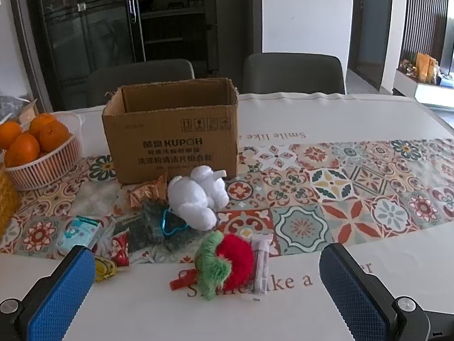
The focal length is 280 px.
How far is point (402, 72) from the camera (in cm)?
217.0
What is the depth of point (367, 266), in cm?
34.5
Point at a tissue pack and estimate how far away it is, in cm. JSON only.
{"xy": [80, 232], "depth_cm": 39.9}
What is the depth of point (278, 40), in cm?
149.3
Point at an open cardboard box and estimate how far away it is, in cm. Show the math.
Pixel: (174, 134)
Endpoints: (105, 135), (237, 126)
Size in the image = sqrt((237 - 105)^2 + (135 - 126)^2) = 132 px
Real size ≈ 22.8 cm
Depth = focal length * real size / size in the image = 280 * 22.8 / 132 = 48.4 cm
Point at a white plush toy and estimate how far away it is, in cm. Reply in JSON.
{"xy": [199, 196], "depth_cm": 39.9}
